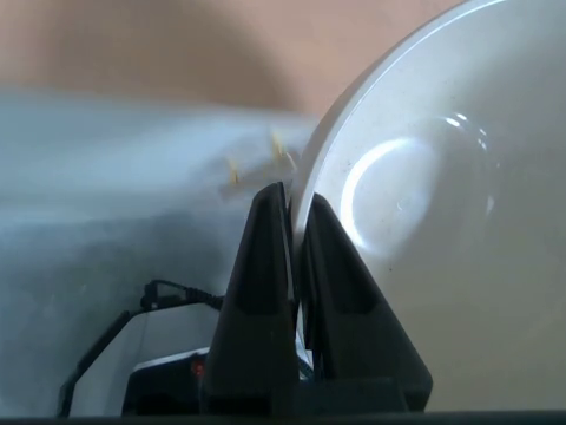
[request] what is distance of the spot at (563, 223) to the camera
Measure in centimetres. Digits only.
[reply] 15.5
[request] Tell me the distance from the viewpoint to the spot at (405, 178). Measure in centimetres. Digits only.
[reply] 16.1
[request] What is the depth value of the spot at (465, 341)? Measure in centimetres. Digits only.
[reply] 15.9
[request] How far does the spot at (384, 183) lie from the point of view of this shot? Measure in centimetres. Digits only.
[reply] 15.9
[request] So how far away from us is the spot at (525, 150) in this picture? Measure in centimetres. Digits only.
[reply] 15.6
